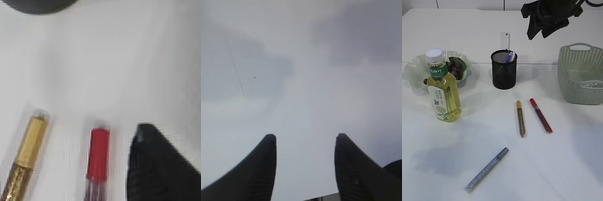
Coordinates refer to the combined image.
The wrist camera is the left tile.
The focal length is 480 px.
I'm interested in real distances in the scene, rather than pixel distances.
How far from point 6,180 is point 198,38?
0.161 m

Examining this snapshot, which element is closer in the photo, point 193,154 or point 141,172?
point 141,172

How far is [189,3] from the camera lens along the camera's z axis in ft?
1.049

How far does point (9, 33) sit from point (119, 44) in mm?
77

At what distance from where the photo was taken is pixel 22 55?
1.074 ft

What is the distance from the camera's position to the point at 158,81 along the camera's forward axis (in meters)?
0.322

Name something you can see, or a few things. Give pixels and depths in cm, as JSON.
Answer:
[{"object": "gold glue stick", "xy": [17, 198], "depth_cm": 32.0}]

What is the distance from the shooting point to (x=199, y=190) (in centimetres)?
9.0

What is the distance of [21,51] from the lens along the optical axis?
12.89 inches

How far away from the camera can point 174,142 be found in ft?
1.059

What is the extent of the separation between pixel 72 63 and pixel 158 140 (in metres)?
0.219

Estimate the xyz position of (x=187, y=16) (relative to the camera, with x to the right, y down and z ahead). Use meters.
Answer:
(0.058, -0.057, 0.320)

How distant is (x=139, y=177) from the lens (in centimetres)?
10.9

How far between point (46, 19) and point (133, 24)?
0.199 feet

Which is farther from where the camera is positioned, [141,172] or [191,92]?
[191,92]

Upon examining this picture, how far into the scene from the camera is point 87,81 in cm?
32.5

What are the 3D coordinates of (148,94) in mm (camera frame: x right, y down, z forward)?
(32, -4, 323)
